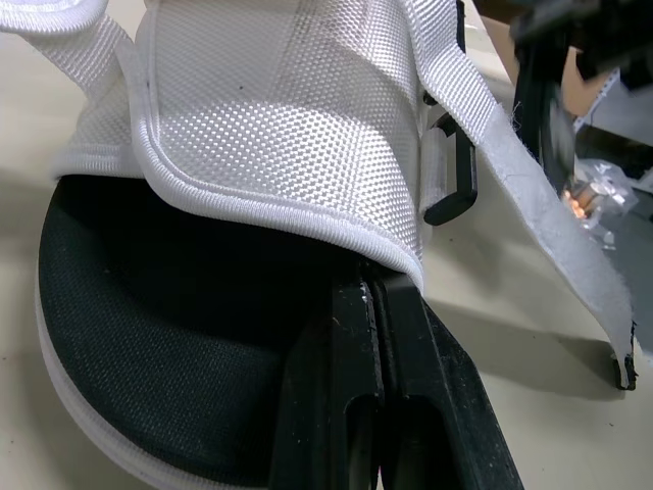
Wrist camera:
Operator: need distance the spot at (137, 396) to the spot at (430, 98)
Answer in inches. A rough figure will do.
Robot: about 4 inches
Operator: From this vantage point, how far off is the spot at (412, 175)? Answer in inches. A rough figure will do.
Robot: about 4 inches
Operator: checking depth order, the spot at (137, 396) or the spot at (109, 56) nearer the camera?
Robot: the spot at (137, 396)
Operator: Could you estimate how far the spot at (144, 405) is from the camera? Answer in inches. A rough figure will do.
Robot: about 3 inches
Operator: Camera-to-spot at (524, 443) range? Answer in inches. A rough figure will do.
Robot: about 4 inches
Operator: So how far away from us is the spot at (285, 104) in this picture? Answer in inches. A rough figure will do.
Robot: about 4 inches
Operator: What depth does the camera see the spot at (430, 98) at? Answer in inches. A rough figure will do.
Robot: about 4 inches
